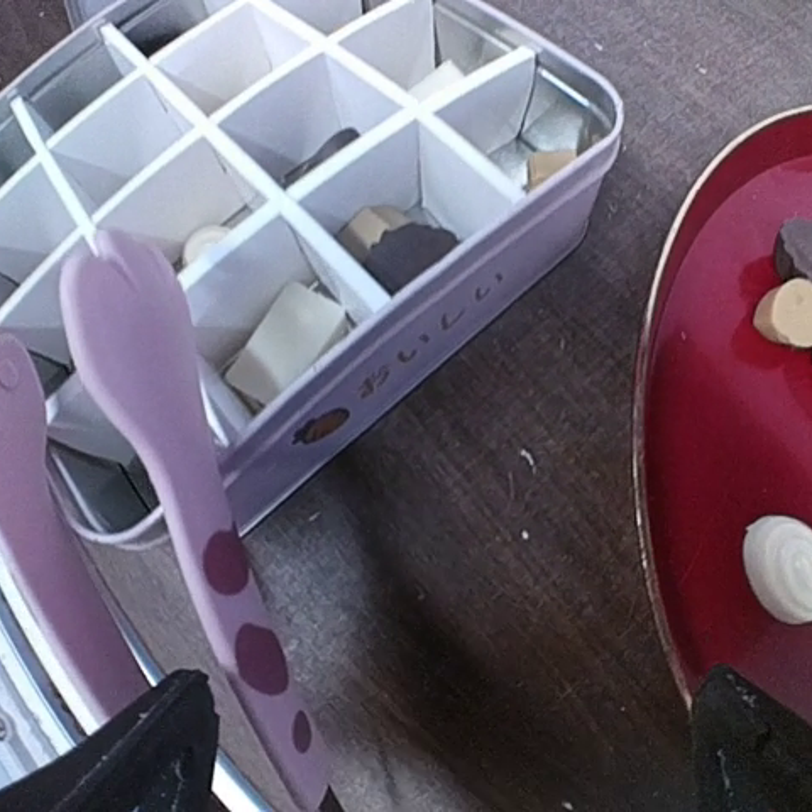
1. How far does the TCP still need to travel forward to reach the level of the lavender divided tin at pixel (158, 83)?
about 11.7 centimetres
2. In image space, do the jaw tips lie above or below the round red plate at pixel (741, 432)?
below
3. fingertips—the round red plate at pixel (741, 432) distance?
about 13.0 centimetres
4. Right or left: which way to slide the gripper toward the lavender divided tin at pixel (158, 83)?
left
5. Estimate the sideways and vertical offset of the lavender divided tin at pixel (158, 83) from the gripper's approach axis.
9.5 centimetres left; 12.1 centimetres up
